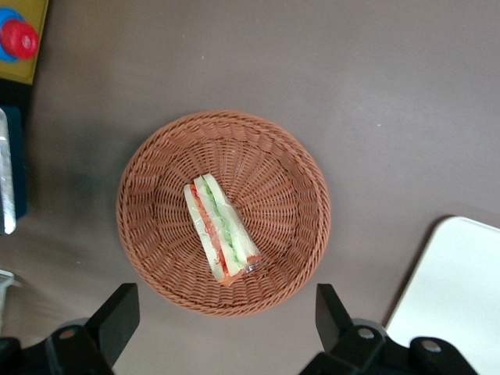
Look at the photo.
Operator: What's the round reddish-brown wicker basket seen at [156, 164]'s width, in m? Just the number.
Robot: 0.290
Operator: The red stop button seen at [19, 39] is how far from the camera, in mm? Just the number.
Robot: 352
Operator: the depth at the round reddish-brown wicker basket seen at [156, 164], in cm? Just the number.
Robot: 42.3
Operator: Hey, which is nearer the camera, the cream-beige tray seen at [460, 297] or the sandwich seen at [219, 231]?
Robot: sandwich
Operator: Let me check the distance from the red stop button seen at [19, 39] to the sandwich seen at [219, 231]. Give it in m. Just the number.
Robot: 0.323
